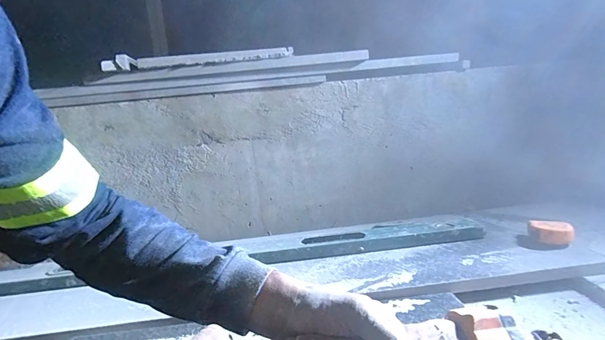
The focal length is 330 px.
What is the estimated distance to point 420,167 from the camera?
2.626 feet

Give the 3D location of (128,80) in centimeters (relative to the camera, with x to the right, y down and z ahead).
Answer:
(-36.6, -18.8, 70.0)

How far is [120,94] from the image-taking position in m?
0.706

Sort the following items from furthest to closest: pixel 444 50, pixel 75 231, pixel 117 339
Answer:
1. pixel 444 50
2. pixel 117 339
3. pixel 75 231

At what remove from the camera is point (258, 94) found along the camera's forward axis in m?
0.746

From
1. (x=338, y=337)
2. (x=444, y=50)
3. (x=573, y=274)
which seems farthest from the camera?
(x=444, y=50)

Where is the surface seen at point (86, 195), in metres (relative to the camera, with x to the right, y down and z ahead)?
(-0.199, 0.023, 0.306)

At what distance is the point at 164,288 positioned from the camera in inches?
12.17

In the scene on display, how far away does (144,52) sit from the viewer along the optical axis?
68.0 cm

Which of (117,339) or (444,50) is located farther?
(444,50)

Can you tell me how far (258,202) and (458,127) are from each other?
522mm

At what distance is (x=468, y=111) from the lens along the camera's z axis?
0.826 meters

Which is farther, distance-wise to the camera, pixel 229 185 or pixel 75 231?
pixel 229 185

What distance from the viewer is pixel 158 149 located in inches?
28.91

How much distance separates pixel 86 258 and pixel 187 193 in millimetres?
444

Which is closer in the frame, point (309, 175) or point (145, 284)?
point (145, 284)

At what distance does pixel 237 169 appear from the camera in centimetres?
75.9

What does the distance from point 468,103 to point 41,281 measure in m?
0.965

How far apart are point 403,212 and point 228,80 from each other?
497 mm

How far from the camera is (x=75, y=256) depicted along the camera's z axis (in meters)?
0.312

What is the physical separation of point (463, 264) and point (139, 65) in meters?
0.714

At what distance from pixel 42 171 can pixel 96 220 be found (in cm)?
7.3

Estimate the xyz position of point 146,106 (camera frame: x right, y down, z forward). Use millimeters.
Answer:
(-336, -136, 717)
